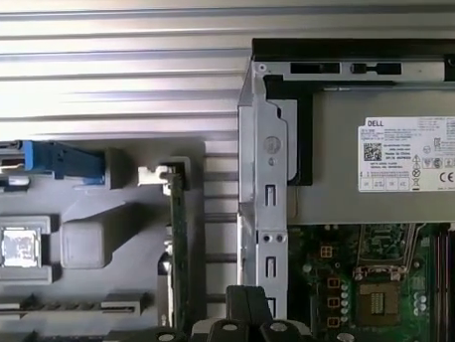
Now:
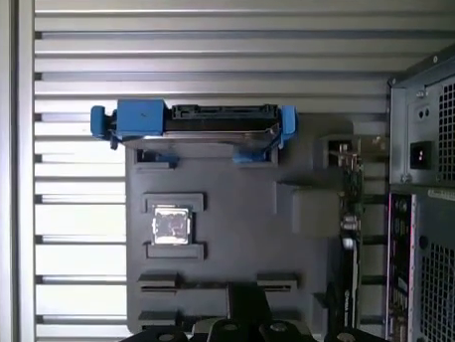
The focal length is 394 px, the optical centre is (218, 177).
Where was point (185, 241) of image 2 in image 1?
[34, 263]
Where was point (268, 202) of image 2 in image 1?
hidden
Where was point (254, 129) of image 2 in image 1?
[6, 165]
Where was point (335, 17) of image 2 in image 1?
[184, 35]
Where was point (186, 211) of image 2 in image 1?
[33, 233]
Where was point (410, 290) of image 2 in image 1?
hidden
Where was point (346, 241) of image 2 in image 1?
[164, 264]
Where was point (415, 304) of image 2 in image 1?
hidden
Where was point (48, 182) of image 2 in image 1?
out of view
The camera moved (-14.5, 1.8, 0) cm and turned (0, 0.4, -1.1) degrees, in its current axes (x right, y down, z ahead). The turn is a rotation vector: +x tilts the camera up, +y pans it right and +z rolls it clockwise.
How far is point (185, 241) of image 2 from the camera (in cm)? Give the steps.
Match in image 1: (34, 263)
Lens distortion: small
Without the rotation = (34, 263) rotated by (0, -0.4, 1.1) degrees = (29, 260)
Parallax in x = 29 - 185 = -156 px
Pixels from centre = 29 - 218 = -189 px
Depth = (focal length × move right - pixels from centre × move ahead) / parallax = (394 × (-14.5) - (-189) × 0) / (-156) = (-5713 - 0) / (-156) = -5713 / (-156) = 36.6 cm
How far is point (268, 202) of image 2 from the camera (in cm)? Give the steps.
Match in image 1: hidden, so can't triangulate
Depth ≈ 37.2 cm
